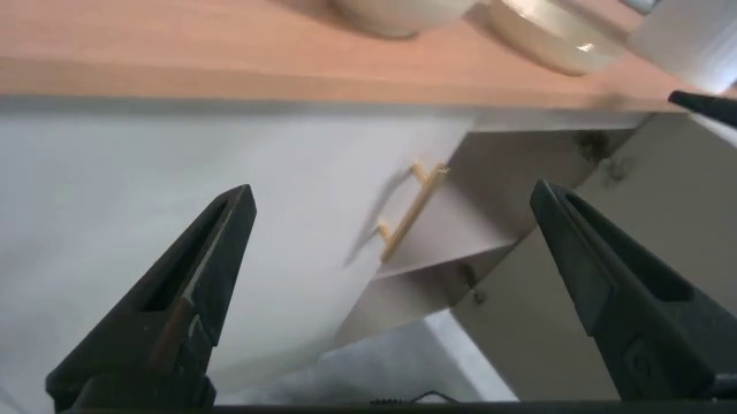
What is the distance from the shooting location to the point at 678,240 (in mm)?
543

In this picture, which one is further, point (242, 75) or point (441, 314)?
point (441, 314)

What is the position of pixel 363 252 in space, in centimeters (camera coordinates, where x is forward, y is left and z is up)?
(44.8, 0.4, -4.9)

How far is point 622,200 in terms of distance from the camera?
0.59m

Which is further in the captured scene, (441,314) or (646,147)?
(441,314)

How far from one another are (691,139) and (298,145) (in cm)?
56.5

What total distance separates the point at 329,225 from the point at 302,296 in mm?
148

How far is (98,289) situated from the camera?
280 mm

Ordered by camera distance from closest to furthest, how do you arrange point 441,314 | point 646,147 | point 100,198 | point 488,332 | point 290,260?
point 100,198, point 290,260, point 646,147, point 488,332, point 441,314

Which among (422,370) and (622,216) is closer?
(622,216)

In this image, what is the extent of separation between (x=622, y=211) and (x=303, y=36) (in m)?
0.60

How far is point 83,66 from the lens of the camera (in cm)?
14.0

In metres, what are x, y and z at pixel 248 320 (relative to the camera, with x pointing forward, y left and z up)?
(0.455, 0.144, -0.133)

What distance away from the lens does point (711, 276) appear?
0.52 meters

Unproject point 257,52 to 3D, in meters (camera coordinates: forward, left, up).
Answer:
(0.185, 0.054, 0.079)

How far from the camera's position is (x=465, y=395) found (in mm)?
964

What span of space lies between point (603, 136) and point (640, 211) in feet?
0.43

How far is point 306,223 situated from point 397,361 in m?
0.74

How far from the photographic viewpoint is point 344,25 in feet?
0.82

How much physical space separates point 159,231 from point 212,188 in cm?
5.4

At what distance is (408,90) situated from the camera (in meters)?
0.23

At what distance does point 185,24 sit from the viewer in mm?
179

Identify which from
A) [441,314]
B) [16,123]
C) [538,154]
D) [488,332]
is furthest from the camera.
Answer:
[441,314]
